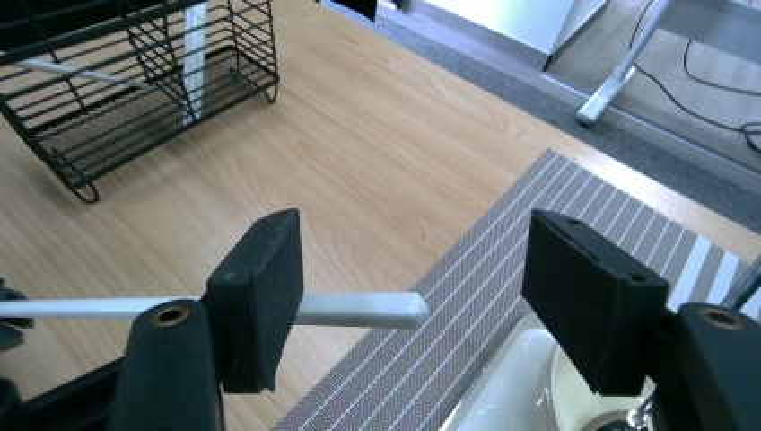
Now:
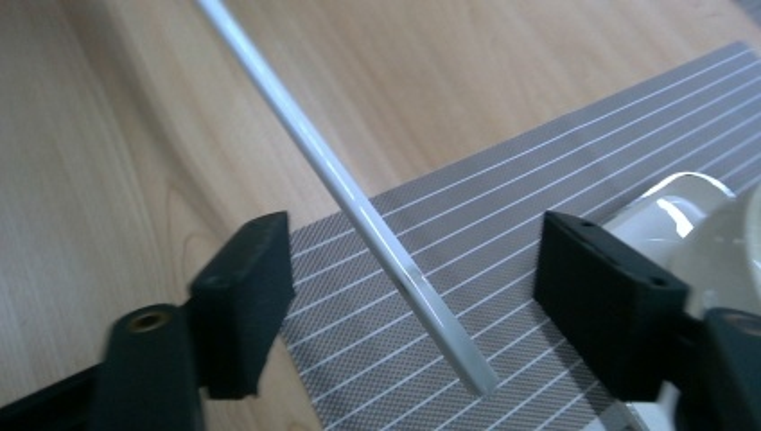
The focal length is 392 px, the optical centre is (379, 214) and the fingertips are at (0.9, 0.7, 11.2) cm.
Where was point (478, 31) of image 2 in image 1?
[318, 234]
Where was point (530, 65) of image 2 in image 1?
[372, 248]
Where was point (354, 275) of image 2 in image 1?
out of view
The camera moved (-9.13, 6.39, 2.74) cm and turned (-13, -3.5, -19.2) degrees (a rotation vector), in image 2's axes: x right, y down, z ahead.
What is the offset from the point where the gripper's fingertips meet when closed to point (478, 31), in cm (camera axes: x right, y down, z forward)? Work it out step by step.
Match in image 1: (318, 234)
Lens distortion: small
Without the rotation = (318, 234) rotated by (13, 3.5, 19.2) degrees = (353, 129)
Disparity in x = 353 - 478 = -125 px
Pixels from centre = 353 - 379 = -26 px
Depth = (focal length * move right - pixels from centre * move ahead) / disparity = (392 * (-9.13) - (-26) * 2.74) / (-125) = (-3578.96 - (-71.24)) / (-125) = -3507.72 / (-125) = 28.1 cm
Right of the camera: about 7.1 cm
Down from the camera: about -13.3 cm
From the fingertips = (right, down, depth) - fingertips = (7.1, -13.3, 28.1) - (0.9, 0.7, 11.2) = (6.2, -14.0, 16.9) cm
Between the fingers? no
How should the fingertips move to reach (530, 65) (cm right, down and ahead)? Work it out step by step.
Match in image 1: (372, 248)
Lens distortion: small
Without the rotation = (372, 248) rotated by (13, 3.5, 19.2) degrees = (400, 160)
Disparity in x = 400 - 530 = -130 px
Pixels from centre = 400 - 379 = 21 px
Depth = (focal length * move right - pixels from centre * move ahead) / disparity = (392 * (-9.13) - 21 * 2.74) / (-130) = (-3578.96 - 57.54) / (-130) = -3636.5 / (-130) = 28.0 cm
Right of the camera = (x - centre x) * depth / focal length = (530 - 379) * 28.0 / 392 = 10.8 cm
Down from the camera = (y - centre y) * depth / focal length = (65 - 214) * 28.0 / 392 = -10.6 cm
From the fingertips = (right, down, depth) - fingertips = (10.8, -10.6, 28.0) - (0.9, 0.7, 11.2) = (9.9, -11.3, 16.8) cm
Between the fingers? no
